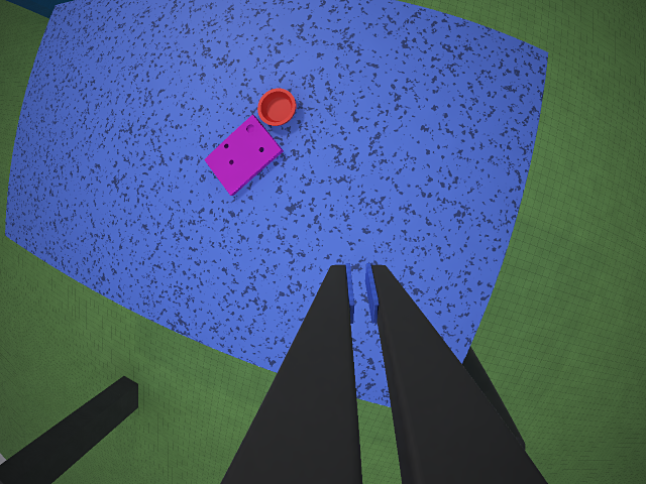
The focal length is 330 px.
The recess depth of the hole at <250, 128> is 4 millimetres.
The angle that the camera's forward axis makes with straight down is 12°.
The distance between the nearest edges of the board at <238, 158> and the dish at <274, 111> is 6 millimetres.
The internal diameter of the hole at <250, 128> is 12 millimetres.
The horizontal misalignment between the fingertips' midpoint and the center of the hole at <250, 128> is 207 millimetres.
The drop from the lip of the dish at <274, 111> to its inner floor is 13 millimetres.
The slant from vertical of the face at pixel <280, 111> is 90°.
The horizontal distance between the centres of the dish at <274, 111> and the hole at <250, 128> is 48 millimetres.
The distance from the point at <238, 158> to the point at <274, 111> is 83 millimetres.
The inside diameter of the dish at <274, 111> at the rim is 45 millimetres.
